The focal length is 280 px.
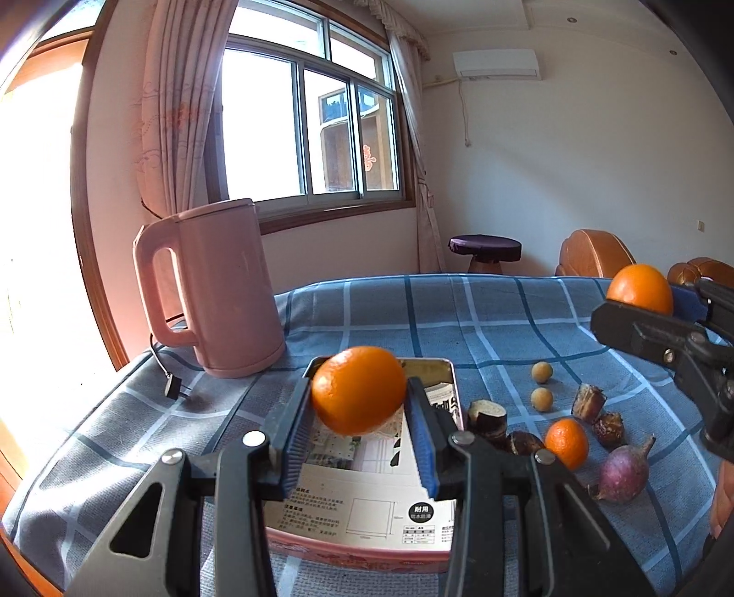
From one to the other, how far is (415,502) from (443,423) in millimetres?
141

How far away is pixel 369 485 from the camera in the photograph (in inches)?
7.76

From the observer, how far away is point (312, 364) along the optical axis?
292 millimetres

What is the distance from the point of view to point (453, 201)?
2.394 m

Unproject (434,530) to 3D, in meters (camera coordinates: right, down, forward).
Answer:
(0.054, 0.154, 0.152)

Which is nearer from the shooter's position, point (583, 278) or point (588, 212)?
point (583, 278)

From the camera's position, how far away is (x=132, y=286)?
74.9 cm

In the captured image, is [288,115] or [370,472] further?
[288,115]

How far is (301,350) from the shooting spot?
1.341 feet

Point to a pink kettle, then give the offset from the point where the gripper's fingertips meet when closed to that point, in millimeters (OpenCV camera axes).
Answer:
[211,289], offset (-181, -66, 181)

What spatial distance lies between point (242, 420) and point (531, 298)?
48.3 centimetres

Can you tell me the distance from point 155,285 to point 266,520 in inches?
11.09

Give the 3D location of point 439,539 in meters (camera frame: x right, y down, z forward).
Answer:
(0.057, 0.158, 0.143)

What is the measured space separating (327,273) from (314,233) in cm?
25.0

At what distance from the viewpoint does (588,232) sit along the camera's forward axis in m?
1.142

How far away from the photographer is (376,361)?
0.353 ft

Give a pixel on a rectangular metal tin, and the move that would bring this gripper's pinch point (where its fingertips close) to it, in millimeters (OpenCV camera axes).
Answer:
(452, 381), offset (91, 30, 126)

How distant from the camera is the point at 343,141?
1625 millimetres

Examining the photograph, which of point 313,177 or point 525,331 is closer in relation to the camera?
point 525,331

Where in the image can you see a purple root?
(624, 473)
